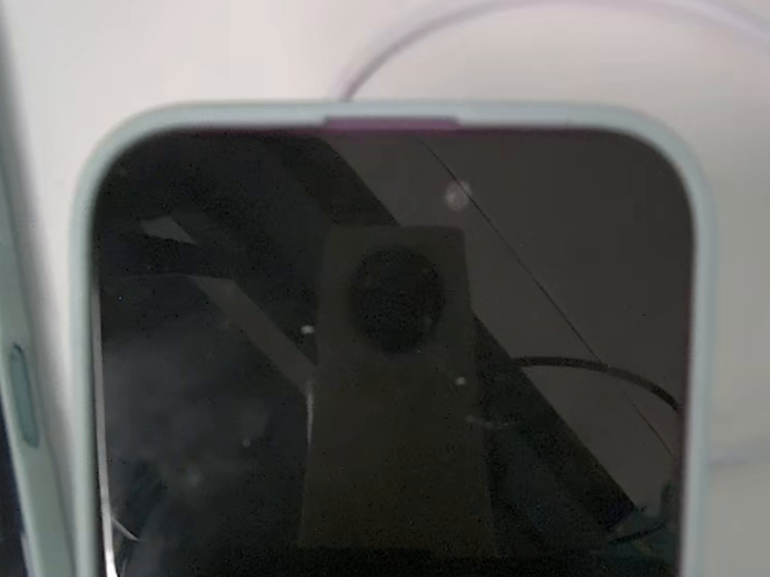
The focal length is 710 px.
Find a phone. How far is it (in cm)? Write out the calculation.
Pixel: (388, 369)
Edges: (79, 558), (694, 562)
Apparent span = sqrt((694 - 79)**2 + (562 - 558)**2) = 615 px
Physical span ~ 7.1 cm
Distance from the camera = focal length * physical span / apparent span = 710 * 7.1 / 615 = 8.2 cm
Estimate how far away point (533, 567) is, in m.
0.081
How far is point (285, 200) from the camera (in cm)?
8.0
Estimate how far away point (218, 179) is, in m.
0.080
